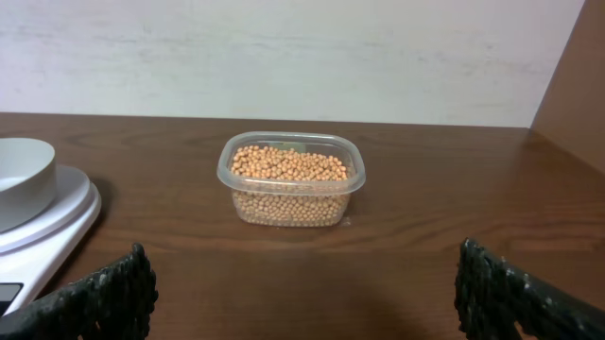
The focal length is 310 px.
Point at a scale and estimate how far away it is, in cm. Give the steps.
Location: (39, 244)
Endpoints: (19, 226), (64, 261)
Size in pixels = sqrt((64 - 19)^2 + (261 - 226)^2) = 57 px
Actual size ≈ 4.8 cm
Depth = focal length * actual size / size in pixels = 310 * 4.8 / 57 = 26.1 cm
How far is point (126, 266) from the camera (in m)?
0.09
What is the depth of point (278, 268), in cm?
30.2
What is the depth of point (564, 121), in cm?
59.6
